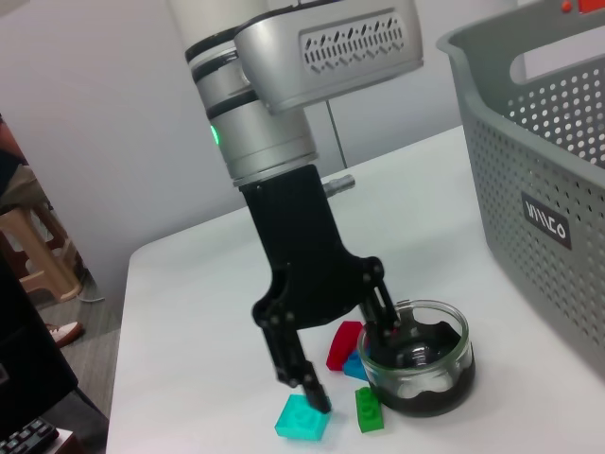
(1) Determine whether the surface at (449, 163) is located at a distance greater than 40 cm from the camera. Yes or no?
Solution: Yes.
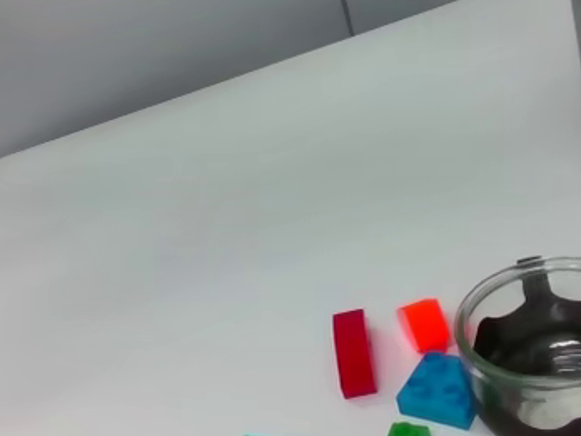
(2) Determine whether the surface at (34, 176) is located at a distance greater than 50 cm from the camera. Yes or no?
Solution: Yes.
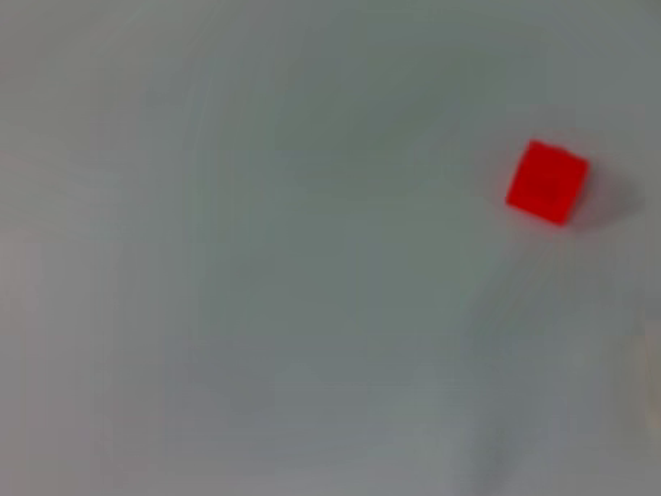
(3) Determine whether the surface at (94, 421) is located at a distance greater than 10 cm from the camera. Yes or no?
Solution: Yes.
